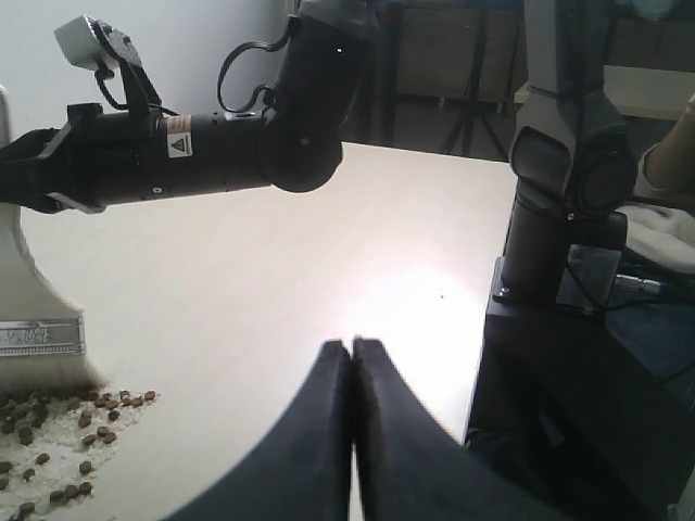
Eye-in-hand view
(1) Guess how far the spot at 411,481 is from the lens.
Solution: 6.6 centimeters.
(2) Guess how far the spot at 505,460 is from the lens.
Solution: 36.2 centimeters.
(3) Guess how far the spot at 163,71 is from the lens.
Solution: 107.5 centimeters.
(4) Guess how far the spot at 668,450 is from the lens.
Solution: 37.2 centimeters.
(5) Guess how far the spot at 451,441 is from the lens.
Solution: 7.6 centimeters.
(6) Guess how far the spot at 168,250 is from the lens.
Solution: 61.3 centimeters.
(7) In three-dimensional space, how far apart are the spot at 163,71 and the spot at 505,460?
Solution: 98.0 centimeters or so.
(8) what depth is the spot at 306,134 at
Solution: It's roughly 35.1 centimeters from the lens.
